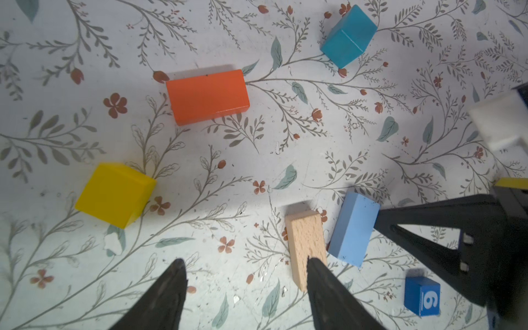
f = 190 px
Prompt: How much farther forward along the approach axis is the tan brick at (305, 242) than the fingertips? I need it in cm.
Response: That'd be 5.3 cm.

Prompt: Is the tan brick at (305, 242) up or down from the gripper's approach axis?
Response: Move down.

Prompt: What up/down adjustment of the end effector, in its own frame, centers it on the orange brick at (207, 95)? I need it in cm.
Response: It's 6.7 cm up.

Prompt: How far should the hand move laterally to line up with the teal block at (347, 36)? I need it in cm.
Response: I'd say 8.8 cm right.

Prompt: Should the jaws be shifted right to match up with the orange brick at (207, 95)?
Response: No.

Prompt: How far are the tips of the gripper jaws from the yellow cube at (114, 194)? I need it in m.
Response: It's 0.091 m.

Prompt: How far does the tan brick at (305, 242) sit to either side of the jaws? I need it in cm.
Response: About 5.1 cm right.

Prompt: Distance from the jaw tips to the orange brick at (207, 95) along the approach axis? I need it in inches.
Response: About 3.6 in, forward only.

